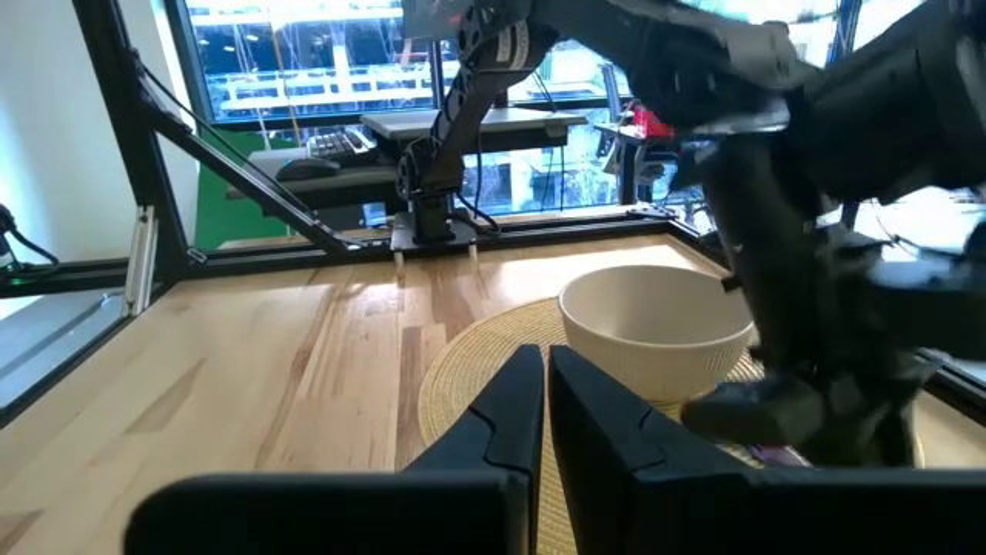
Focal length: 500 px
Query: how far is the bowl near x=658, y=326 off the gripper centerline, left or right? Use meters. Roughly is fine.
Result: Right 0.12 m.
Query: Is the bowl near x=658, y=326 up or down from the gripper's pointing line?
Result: Down.
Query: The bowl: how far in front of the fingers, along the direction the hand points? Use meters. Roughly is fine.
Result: Around 0.29 m.
